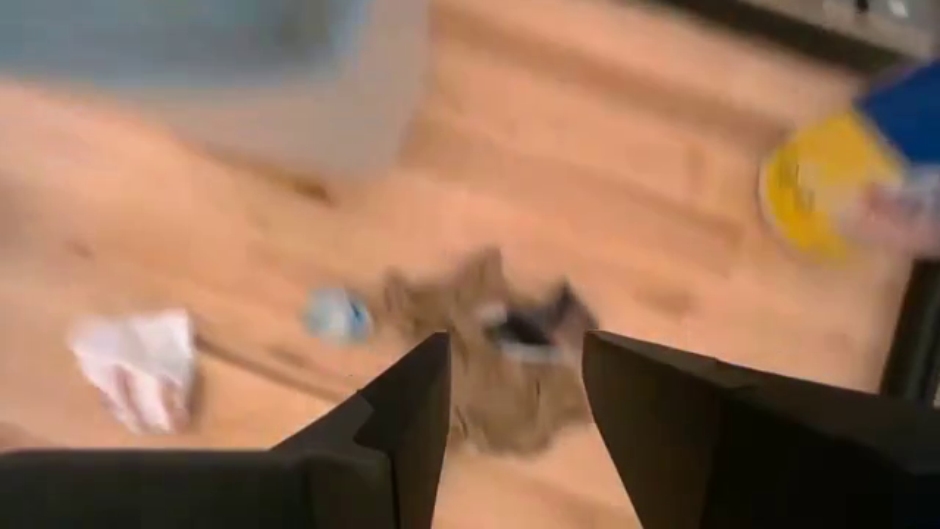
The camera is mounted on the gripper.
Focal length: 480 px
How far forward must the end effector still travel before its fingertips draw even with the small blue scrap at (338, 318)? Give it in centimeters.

~20.0 cm.

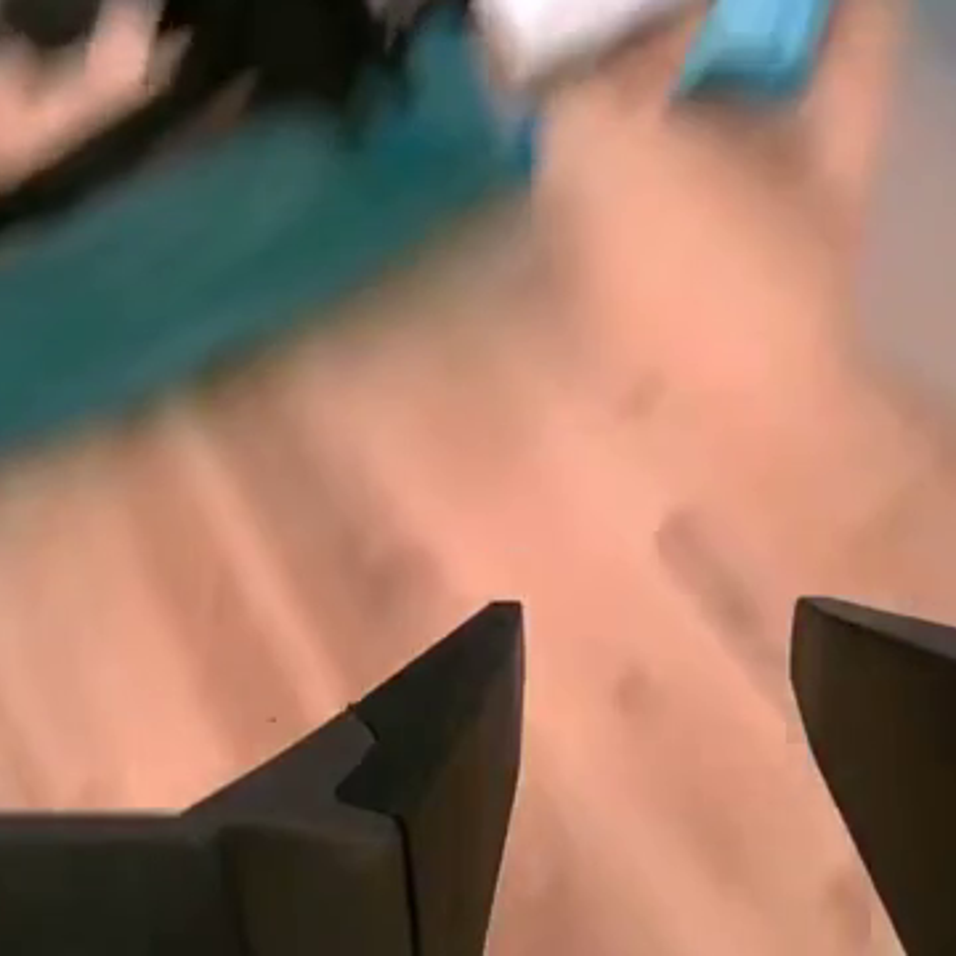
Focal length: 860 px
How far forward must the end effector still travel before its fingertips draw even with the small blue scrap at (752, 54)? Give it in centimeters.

~40.6 cm.

